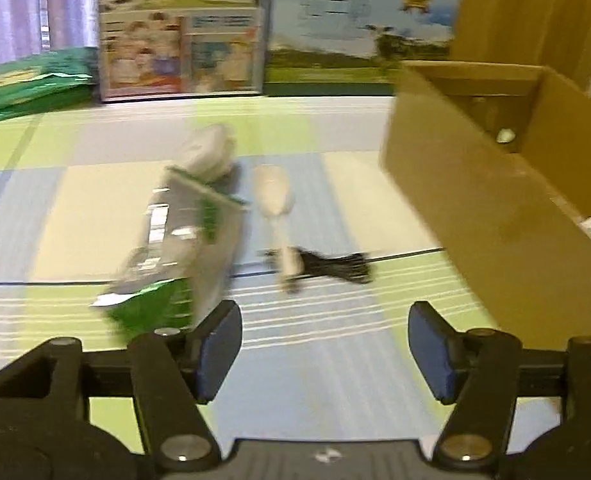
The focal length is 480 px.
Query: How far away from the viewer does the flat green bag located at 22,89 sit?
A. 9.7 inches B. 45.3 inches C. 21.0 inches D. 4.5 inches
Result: C
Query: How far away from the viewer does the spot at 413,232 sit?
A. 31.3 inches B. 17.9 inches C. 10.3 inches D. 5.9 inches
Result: B
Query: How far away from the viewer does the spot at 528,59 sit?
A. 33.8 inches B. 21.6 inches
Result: A
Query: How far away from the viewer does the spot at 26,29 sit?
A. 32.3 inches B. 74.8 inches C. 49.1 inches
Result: C
